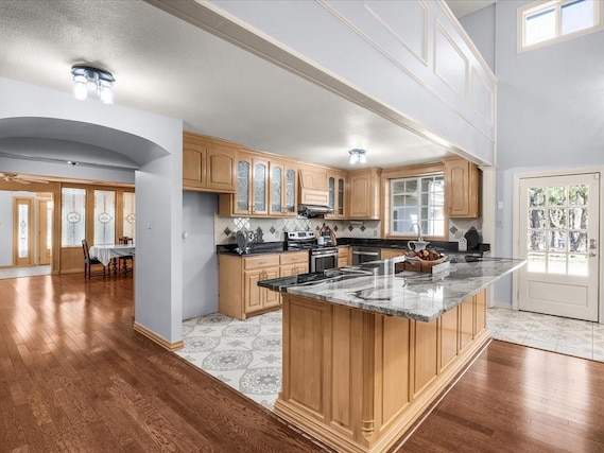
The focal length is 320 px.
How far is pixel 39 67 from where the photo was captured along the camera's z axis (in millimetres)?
2146

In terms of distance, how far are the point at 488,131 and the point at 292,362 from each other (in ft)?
14.2

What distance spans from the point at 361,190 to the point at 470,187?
1.93 meters

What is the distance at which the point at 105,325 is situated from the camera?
408 centimetres

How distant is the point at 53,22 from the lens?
1.66 metres

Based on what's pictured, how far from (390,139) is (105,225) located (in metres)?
8.28

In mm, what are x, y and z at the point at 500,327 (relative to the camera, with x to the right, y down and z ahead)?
(2518, 1280, 4021)

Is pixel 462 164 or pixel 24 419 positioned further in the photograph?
pixel 462 164

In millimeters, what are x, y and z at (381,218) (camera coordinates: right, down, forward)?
(1524, -160, 6085)

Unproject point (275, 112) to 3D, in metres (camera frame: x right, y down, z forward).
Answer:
(-0.25, -1.09, 3.05)

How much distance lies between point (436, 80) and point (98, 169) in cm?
647

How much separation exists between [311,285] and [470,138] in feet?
10.1

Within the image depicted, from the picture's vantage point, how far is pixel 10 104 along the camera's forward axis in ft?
7.67

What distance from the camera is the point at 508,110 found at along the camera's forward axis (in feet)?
15.6

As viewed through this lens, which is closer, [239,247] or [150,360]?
[150,360]

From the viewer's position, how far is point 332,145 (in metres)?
4.27

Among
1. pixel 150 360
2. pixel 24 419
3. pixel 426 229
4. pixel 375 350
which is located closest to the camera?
pixel 375 350

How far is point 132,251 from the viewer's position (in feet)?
24.8

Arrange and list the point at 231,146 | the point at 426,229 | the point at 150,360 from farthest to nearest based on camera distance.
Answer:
the point at 426,229 > the point at 231,146 > the point at 150,360

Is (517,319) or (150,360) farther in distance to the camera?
(517,319)

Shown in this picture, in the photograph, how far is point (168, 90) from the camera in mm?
2564

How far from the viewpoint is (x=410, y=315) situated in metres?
1.37

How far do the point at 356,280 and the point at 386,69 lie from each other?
1.47m
